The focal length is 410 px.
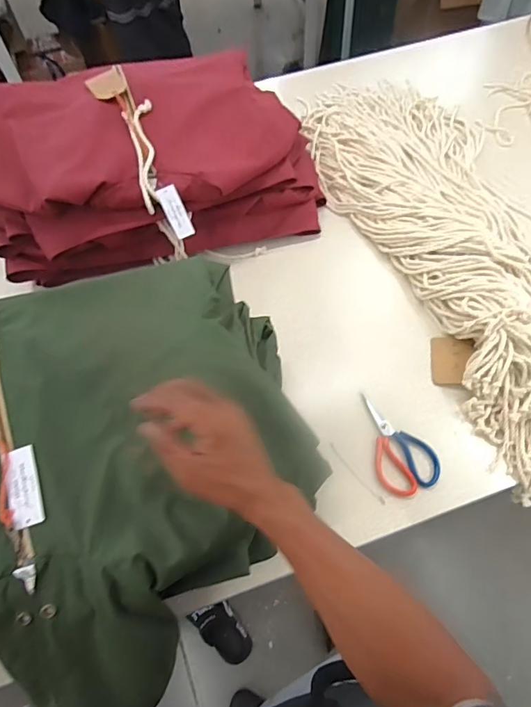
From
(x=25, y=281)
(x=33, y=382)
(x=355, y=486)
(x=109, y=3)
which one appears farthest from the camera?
(x=109, y=3)

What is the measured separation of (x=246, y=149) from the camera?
825 millimetres

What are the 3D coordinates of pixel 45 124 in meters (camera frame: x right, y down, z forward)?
(-0.365, -0.367, 0.790)

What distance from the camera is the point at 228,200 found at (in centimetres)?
81.4

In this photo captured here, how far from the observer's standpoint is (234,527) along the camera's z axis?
1.288 feet

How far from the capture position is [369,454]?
0.65m

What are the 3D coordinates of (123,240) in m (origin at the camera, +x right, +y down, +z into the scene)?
(-0.265, -0.199, 0.844)

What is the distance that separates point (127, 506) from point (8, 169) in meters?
0.64

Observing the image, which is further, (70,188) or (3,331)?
(70,188)

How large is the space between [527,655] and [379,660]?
1.36 meters

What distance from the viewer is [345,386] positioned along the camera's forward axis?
737 millimetres

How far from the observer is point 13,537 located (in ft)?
1.27

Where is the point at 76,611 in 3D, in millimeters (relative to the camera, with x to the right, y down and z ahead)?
(-188, 259, 374)

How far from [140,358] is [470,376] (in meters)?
0.53

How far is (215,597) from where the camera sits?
1.802 feet

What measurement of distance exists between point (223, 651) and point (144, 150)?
1.26m

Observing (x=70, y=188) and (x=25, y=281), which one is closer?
(x=70, y=188)

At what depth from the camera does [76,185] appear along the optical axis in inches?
29.03

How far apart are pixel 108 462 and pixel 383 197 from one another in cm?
78.1

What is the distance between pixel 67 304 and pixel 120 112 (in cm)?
43.7

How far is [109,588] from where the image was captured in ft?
1.22

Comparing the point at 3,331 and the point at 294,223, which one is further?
the point at 294,223

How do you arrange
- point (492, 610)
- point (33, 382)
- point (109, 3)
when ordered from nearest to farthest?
point (33, 382) < point (492, 610) < point (109, 3)
